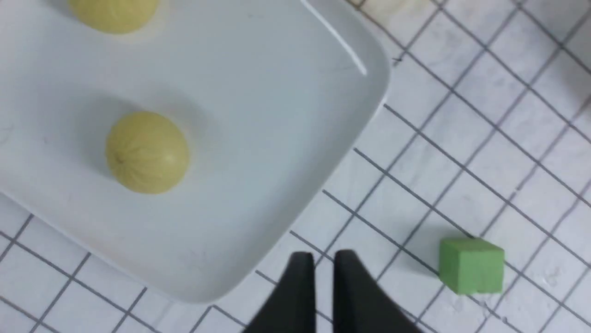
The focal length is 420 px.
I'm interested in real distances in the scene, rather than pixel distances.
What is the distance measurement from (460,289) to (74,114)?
30.1 cm

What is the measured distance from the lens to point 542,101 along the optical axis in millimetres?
331

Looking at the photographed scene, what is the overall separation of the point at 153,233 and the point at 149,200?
0.079ft

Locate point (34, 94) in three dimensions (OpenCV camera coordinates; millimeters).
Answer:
(-184, -54, 288)

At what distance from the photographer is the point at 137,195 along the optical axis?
0.30 meters

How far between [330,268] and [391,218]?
0.06 metres

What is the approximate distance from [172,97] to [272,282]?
233 mm

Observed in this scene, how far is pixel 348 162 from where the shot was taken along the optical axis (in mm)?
324

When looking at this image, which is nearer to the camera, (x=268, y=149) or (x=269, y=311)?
(x=269, y=311)

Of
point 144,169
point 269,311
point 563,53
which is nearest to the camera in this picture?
point 269,311

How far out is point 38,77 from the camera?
287mm

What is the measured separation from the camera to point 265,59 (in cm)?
29.9

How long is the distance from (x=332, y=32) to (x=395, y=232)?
16.0cm

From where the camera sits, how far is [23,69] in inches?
11.18

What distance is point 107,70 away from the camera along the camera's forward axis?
0.953 feet

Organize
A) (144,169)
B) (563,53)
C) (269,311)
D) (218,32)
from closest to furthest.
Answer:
1. (269,311)
2. (144,169)
3. (218,32)
4. (563,53)

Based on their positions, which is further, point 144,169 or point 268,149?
point 268,149

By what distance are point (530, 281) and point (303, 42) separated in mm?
267

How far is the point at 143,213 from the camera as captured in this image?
30.4 centimetres

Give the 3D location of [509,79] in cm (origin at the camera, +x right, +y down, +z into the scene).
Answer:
(15.9, -7.4, 32.7)

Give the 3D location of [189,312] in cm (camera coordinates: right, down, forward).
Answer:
(-8.8, 10.6, 32.3)

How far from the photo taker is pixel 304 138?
1.012 feet

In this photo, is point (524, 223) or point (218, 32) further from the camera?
point (524, 223)
